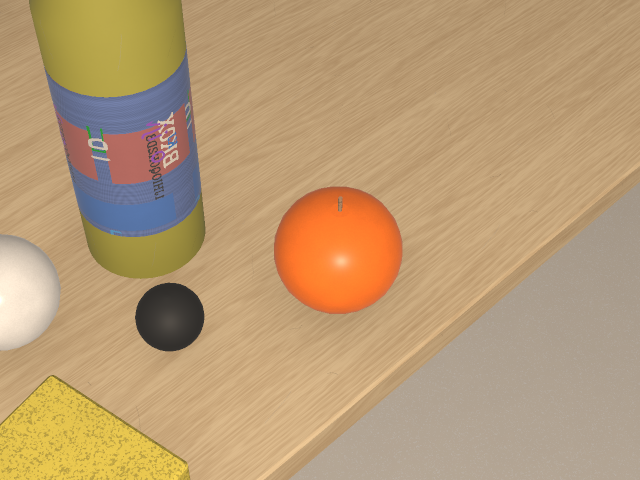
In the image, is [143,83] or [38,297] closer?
[143,83]

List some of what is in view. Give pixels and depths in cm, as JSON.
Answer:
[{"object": "ball", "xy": [169, 317], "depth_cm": 57.3}]

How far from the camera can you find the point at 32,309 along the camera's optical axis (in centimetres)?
56.4

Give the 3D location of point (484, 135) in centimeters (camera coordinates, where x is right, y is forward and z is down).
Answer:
(11.7, 72.4, -7.4)

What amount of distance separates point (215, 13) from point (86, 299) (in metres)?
0.290

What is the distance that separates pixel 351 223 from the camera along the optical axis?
0.576 meters

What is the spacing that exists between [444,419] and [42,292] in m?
1.060

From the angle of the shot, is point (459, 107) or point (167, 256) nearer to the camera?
point (167, 256)

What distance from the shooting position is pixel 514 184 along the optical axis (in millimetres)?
693

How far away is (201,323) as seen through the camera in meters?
0.587

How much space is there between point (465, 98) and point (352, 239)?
22.4cm

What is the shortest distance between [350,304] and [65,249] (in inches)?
7.60

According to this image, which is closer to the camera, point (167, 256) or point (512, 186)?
point (167, 256)

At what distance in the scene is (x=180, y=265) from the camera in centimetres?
64.0

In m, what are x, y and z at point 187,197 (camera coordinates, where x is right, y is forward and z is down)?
(-0.079, 0.606, -0.025)

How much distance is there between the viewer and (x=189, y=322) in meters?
0.578

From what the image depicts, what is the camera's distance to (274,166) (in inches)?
27.59

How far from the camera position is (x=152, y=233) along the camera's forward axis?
606 millimetres
